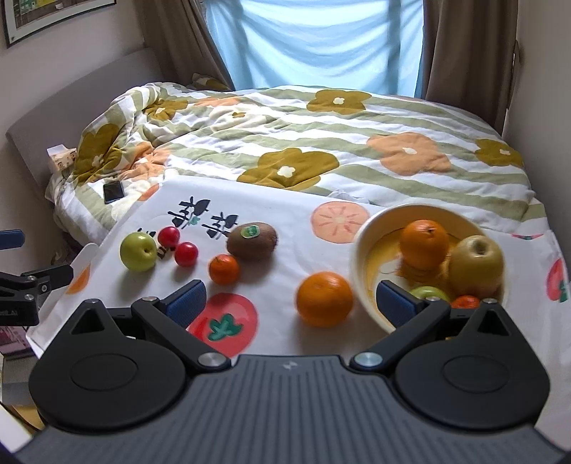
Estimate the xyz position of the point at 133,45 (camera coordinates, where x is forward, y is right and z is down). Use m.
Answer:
(1.220, -1.004, -1.132)

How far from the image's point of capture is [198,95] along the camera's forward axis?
127.0 centimetres

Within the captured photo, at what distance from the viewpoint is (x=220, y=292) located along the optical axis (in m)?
0.300

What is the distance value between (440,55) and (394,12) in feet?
1.172

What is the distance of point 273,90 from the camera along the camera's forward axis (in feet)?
3.993

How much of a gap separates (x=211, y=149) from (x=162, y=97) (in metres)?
0.656

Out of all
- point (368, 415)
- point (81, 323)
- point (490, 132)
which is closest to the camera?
point (368, 415)

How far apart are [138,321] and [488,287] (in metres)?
0.298

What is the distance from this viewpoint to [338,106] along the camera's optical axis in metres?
1.063

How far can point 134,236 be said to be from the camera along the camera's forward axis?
12.24 inches

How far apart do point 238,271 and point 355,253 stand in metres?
0.142

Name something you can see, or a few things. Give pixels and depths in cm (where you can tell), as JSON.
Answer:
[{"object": "large orange", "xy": [324, 299], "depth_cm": 23.7}, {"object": "green fruit", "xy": [430, 293]}, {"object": "cream bowl", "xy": [360, 260], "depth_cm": 28.6}, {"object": "yellow apple", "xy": [476, 266], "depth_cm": 22.1}, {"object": "mandarin", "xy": [466, 302], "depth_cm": 21.5}]

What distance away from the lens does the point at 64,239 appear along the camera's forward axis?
3.324 feet

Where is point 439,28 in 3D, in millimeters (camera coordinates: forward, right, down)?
(868, 727, -923)

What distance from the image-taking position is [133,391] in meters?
0.040

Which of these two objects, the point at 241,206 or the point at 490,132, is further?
the point at 490,132

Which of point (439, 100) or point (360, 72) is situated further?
point (360, 72)

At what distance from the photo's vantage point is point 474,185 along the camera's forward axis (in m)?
0.651
